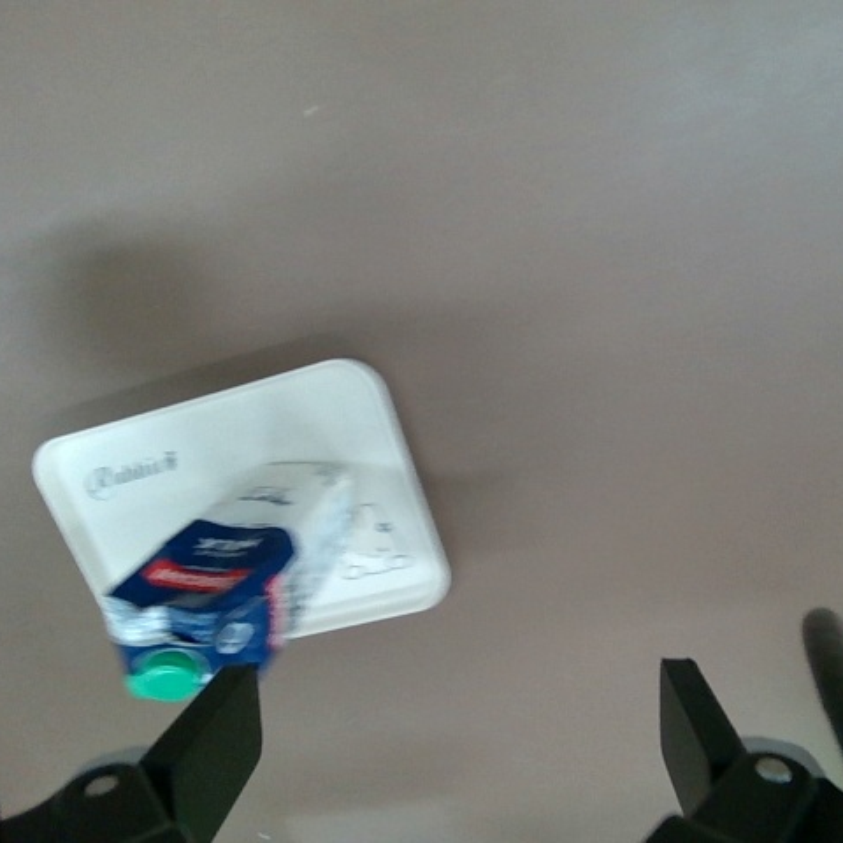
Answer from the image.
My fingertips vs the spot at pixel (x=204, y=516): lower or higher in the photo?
Lower.
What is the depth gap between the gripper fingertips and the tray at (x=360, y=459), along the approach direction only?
36.4 centimetres.
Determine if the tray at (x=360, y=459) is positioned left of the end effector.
Yes.
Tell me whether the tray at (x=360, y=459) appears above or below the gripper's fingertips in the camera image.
Above.
